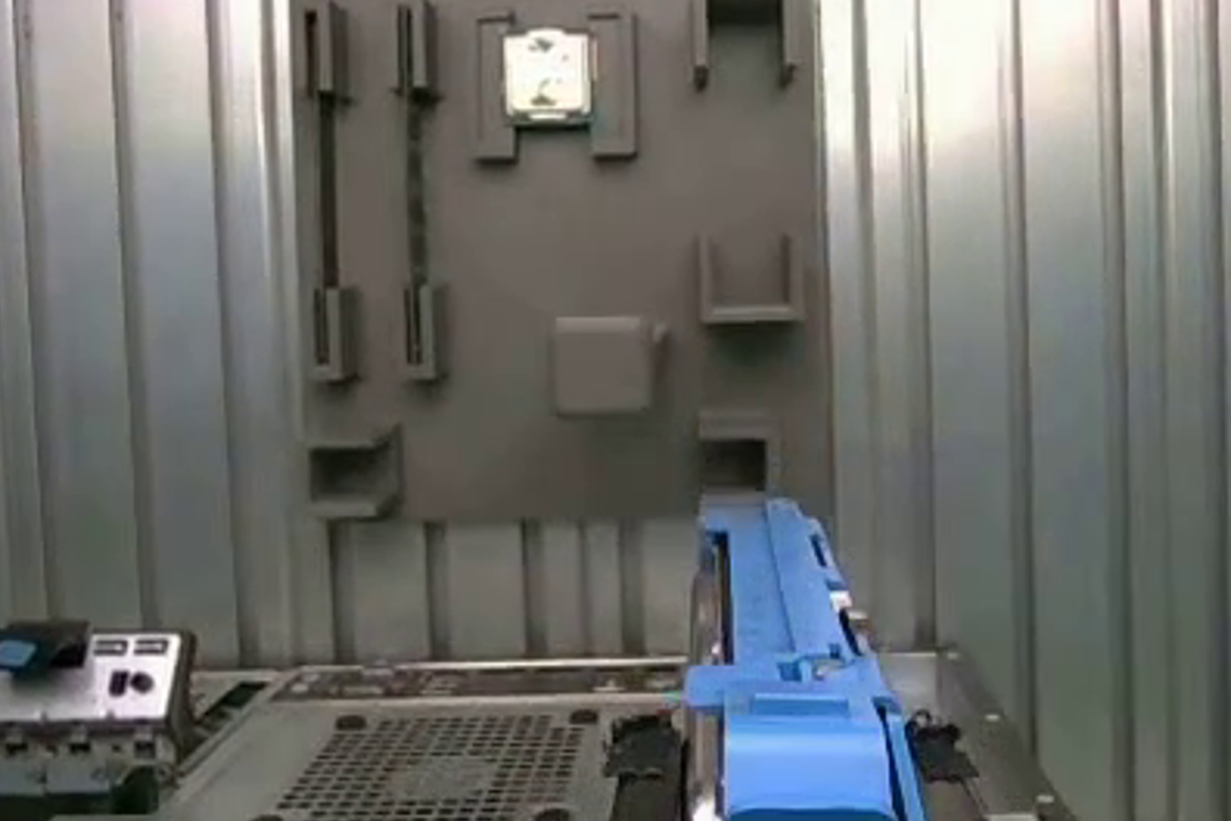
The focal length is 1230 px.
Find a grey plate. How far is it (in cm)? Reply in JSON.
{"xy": [554, 241], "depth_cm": 48.8}
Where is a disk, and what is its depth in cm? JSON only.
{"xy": [772, 598], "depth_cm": 19.4}
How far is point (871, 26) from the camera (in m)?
0.491
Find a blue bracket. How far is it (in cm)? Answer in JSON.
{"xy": [809, 769], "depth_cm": 12.5}
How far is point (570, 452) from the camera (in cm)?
49.3
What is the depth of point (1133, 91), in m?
0.490
